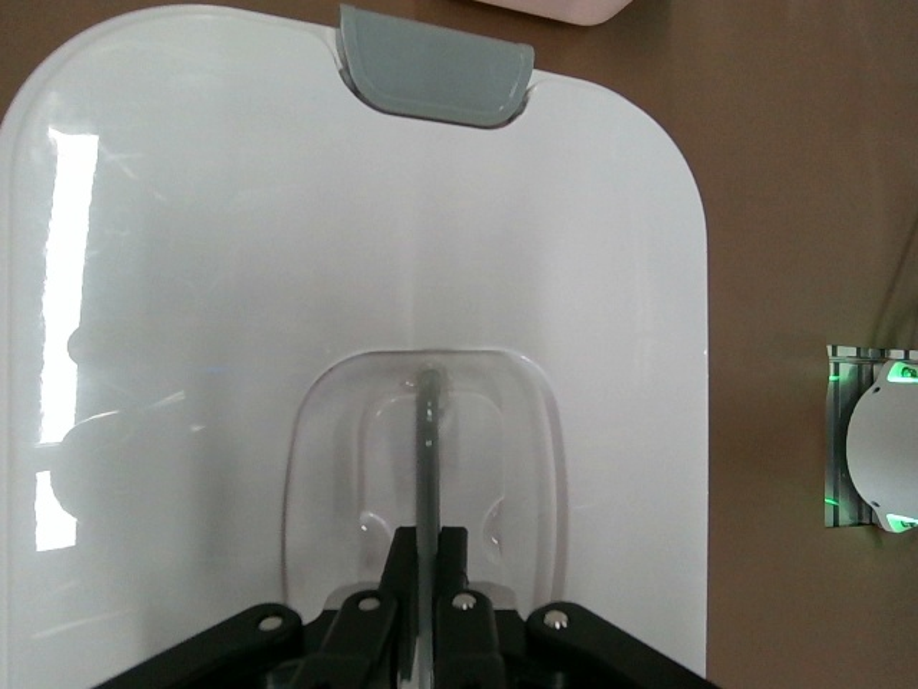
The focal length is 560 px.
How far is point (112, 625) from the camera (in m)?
0.15
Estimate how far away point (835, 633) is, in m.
0.58
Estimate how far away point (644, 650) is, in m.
0.10
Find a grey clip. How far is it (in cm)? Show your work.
Pixel: (436, 69)
Edge pixels: (339, 52), (525, 94)
Size in pixels = √((525 − 339)² + (94 − 52)²) = 191 px
Physical size ≈ 6.4 cm
Depth = focal length × physical size ÷ size in pixels = 560 × 6.4 ÷ 191 = 18.8 cm
